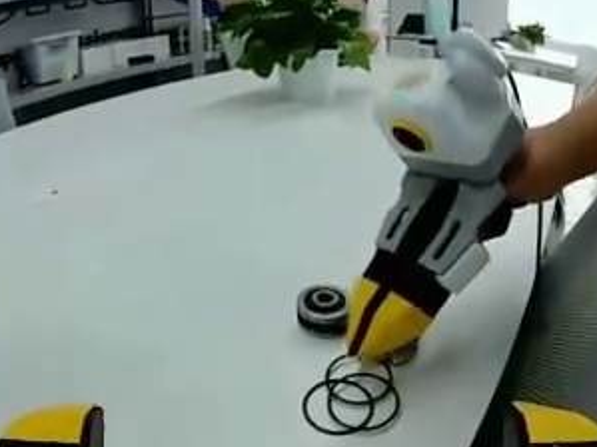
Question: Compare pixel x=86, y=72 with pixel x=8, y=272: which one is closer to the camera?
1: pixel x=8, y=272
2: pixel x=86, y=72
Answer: 1

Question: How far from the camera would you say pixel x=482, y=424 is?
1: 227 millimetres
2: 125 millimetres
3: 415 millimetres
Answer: 1

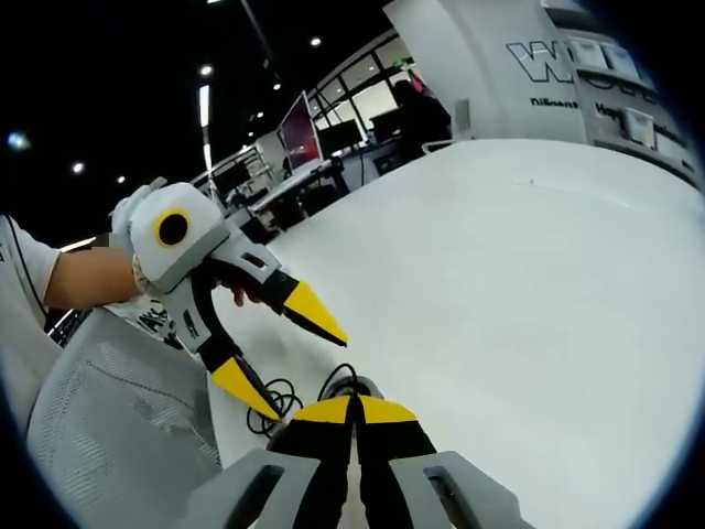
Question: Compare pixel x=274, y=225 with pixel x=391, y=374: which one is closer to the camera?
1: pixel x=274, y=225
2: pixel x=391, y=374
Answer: 2

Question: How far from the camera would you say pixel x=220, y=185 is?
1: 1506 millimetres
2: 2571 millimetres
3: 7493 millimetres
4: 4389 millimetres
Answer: 2

